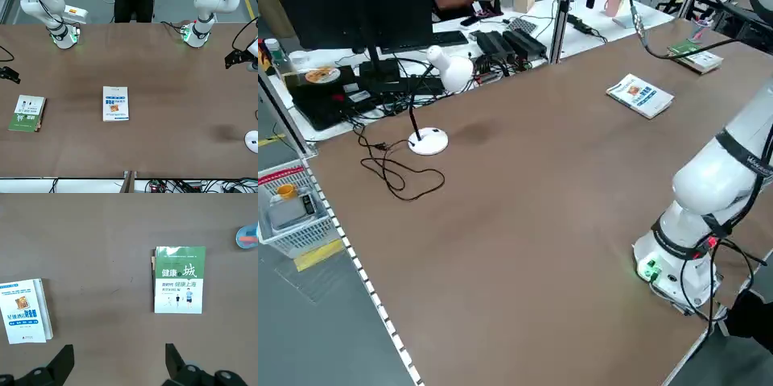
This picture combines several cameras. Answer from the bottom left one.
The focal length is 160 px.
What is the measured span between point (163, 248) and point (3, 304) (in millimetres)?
624

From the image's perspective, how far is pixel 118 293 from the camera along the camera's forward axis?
0.601m

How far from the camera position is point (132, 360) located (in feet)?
2.083

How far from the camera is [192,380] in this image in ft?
0.279

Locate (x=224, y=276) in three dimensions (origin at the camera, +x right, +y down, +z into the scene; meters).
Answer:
(0.362, -0.053, 0.591)

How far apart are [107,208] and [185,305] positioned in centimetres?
45.3

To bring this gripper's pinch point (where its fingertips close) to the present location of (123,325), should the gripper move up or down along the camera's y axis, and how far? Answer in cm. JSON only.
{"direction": "down", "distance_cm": 8.5}

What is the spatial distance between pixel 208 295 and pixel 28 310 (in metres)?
0.679

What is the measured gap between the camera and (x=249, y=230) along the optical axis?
1.830 ft

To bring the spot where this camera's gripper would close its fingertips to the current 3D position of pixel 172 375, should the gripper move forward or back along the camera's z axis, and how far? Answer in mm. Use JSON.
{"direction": "back", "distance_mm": 40}

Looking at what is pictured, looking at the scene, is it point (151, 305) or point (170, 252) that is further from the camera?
point (151, 305)

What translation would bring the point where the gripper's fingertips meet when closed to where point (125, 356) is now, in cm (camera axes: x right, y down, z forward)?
(-0.9, 21.4, 47.7)

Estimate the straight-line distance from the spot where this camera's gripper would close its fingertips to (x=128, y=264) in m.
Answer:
0.458

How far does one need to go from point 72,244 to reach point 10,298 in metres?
0.303

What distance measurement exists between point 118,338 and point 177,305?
0.877 ft

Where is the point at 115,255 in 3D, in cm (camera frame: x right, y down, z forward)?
(-5.1, -13.0, 58.4)

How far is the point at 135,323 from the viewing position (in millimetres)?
616

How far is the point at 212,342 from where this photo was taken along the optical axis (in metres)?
0.624

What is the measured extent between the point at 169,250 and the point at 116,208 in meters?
0.246

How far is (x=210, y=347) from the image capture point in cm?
62.6

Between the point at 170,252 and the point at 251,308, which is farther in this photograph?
the point at 251,308

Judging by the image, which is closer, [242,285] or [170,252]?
[170,252]

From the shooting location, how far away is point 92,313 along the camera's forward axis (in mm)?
611

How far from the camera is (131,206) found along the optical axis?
0.562m

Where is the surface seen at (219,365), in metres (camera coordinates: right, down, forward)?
(0.371, 0.311, 0.636)
